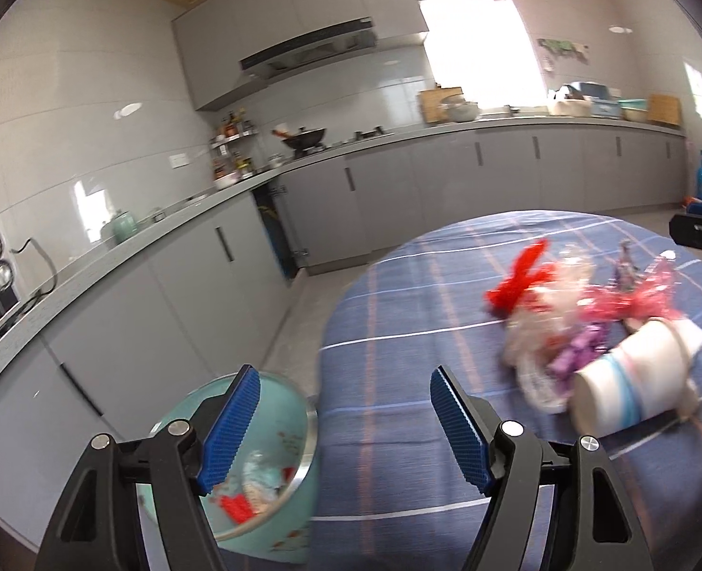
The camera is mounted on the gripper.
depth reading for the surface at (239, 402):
0.089 m
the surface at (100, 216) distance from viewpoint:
0.987 m
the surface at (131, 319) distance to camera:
0.598 m
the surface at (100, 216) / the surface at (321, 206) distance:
1.312 m
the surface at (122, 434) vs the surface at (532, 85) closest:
The surface at (122, 434)
